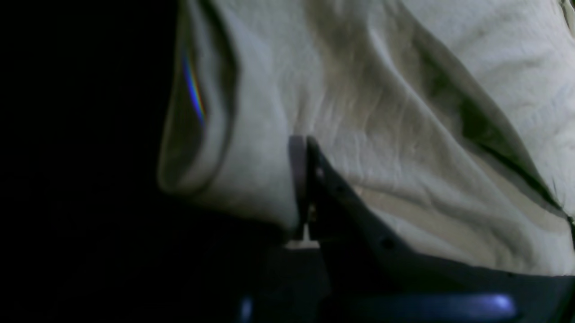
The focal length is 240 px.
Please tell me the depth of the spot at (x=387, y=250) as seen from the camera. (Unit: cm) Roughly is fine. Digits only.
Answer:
6
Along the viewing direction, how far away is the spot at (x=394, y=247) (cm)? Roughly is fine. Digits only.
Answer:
6
